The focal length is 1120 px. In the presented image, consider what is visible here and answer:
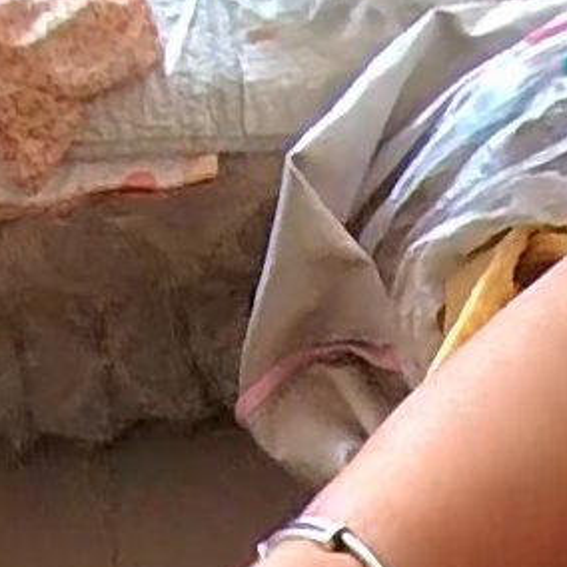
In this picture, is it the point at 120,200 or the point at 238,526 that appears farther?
the point at 238,526

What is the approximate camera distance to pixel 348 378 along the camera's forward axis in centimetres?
62.9

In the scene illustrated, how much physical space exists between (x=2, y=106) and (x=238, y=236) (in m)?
0.173

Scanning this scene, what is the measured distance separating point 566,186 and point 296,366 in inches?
7.14

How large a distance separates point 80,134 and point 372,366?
22.4cm

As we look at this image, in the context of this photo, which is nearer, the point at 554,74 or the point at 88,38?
the point at 554,74

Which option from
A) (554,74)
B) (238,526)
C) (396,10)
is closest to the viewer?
(554,74)

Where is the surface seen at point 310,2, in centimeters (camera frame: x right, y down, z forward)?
(1.7, -16.7, 67.7)

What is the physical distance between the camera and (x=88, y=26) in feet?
2.185

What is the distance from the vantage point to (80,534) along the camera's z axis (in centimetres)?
106.9

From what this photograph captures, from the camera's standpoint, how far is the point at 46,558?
1.070 meters

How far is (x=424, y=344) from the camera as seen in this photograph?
1.942 feet

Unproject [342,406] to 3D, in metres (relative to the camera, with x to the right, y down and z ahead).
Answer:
(0.034, 0.070, 0.630)

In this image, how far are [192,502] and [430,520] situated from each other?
799mm

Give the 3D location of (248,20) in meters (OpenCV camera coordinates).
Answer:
(-0.021, -0.164, 0.712)

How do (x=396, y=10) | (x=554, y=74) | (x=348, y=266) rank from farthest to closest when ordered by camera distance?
(x=396, y=10) → (x=348, y=266) → (x=554, y=74)

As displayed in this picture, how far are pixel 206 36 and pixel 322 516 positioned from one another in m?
0.479

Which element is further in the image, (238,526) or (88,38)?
(238,526)

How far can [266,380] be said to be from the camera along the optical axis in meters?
0.643

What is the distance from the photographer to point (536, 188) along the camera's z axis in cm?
58.3

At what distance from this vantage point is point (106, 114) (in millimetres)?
685

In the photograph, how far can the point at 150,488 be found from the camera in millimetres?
1053
